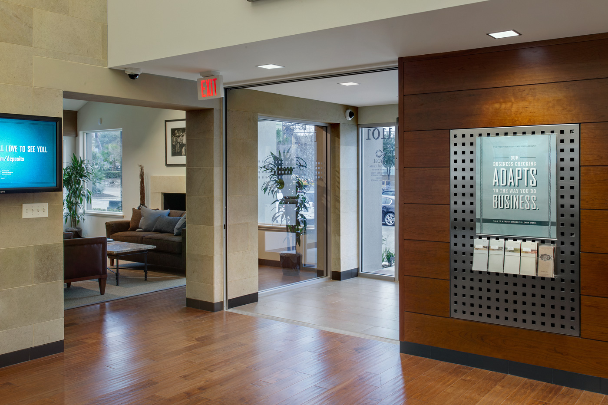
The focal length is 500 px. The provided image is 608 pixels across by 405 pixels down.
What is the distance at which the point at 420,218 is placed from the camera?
4.04m

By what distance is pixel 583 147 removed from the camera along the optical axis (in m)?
3.40

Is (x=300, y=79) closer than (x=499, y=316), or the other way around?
(x=499, y=316)

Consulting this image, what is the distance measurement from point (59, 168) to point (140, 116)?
19.6ft

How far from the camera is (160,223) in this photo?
830 centimetres

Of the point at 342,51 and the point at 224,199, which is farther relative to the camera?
the point at 224,199

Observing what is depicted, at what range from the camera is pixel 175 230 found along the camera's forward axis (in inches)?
308

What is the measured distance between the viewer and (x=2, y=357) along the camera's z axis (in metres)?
3.92

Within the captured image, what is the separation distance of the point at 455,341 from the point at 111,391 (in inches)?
101

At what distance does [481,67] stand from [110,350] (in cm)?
381

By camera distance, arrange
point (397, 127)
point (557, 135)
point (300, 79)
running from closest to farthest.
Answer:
1. point (557, 135)
2. point (300, 79)
3. point (397, 127)

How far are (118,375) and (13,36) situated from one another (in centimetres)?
275

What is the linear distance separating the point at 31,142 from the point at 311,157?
12.7 feet

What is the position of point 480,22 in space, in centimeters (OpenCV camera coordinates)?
(109, -111, 309)

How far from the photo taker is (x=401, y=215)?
162 inches

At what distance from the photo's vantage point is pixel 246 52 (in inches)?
156

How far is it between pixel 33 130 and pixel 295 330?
293cm

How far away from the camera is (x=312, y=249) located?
717cm

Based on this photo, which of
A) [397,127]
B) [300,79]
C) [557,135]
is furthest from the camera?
[397,127]

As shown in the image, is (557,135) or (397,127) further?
(397,127)

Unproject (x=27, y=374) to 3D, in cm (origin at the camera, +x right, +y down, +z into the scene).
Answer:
(-209, 130, 378)

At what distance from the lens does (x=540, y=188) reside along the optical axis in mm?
3568

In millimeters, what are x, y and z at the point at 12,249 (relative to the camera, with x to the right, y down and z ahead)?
(-2297, 373, 3951)
